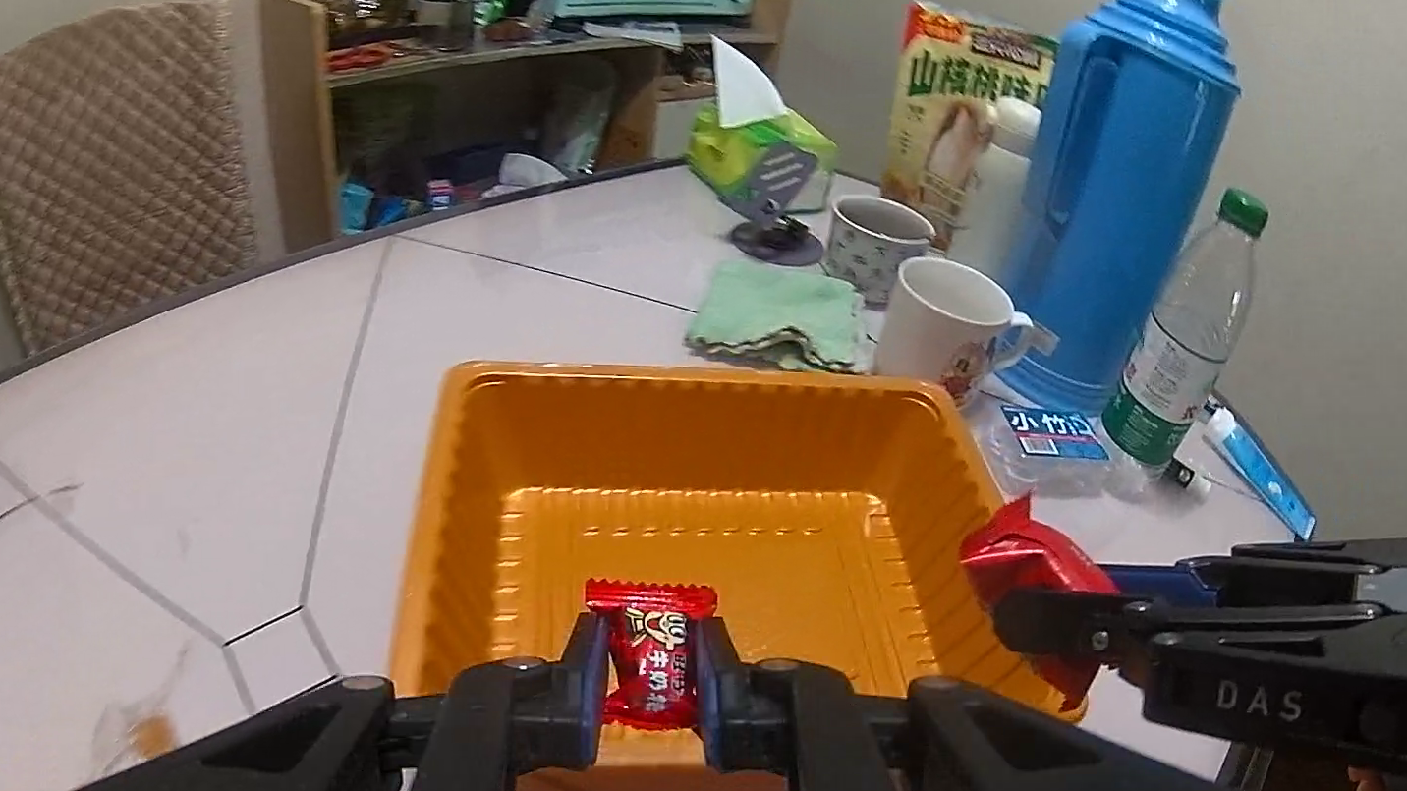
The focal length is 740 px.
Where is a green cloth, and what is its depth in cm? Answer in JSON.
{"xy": [762, 311], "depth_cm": 51.3}
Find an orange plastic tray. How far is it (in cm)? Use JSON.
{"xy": [828, 502], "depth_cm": 41.0}
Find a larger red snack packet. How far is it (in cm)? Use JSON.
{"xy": [648, 618], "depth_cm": 14.8}
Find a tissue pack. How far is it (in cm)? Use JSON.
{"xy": [779, 161], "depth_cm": 60.0}
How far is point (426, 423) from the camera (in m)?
0.43
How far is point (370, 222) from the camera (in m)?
1.04
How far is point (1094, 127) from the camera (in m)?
0.39
